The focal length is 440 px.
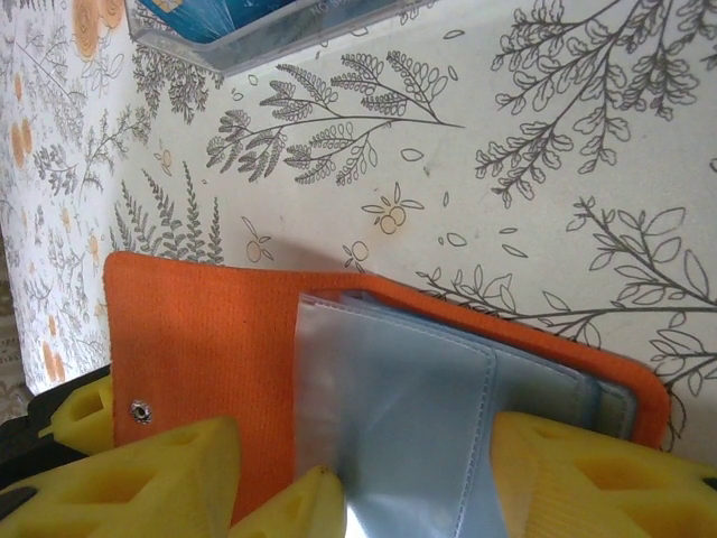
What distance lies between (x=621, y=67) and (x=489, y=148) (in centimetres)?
2.7

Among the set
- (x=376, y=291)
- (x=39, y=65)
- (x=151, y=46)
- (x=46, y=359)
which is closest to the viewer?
(x=376, y=291)

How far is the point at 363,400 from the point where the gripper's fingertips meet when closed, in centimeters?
2.1

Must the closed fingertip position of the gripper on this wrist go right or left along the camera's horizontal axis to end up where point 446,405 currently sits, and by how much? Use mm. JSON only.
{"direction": "right", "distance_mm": 18}

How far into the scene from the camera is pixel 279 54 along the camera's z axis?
133 mm

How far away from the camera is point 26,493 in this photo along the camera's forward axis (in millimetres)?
62

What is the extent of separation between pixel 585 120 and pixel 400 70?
0.05 metres

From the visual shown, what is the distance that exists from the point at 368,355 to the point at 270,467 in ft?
0.17

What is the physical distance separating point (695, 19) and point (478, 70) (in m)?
0.04

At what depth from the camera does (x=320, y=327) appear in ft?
0.38

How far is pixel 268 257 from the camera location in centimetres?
15.3

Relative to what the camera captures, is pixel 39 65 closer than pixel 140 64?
No

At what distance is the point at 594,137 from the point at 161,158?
180 millimetres

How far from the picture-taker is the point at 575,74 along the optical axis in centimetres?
8.0

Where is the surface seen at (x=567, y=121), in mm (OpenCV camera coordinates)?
(39, -28, 82)

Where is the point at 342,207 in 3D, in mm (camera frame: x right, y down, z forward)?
(-6, -17, 125)

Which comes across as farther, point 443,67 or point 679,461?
point 443,67

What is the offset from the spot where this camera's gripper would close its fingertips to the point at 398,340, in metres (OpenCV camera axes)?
(0.008, -0.018, 0.012)

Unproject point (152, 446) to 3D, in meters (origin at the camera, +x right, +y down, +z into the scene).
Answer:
(-0.036, 0.031, 0.076)

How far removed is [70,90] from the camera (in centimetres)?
27.1

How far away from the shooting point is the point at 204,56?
0.14 m

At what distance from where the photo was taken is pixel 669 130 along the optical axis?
72 millimetres

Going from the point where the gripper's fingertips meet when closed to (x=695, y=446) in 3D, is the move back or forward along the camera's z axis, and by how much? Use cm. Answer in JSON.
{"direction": "back", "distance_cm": 1.8}

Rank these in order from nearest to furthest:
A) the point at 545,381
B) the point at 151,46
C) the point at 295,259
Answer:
the point at 545,381, the point at 295,259, the point at 151,46

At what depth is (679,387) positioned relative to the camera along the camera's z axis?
0.08 meters

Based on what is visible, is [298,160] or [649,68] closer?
[649,68]

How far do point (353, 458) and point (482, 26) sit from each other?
11.1 centimetres
